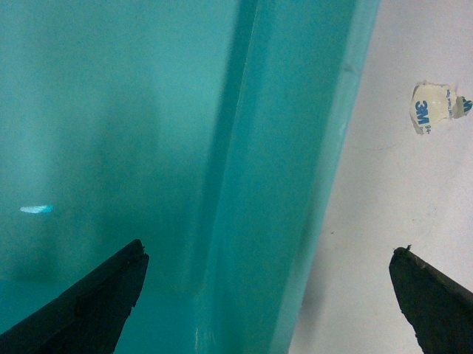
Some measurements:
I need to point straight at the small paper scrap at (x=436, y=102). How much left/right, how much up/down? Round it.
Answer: 9cm right, 3cm up
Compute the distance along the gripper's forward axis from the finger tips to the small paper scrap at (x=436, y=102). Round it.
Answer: 8cm
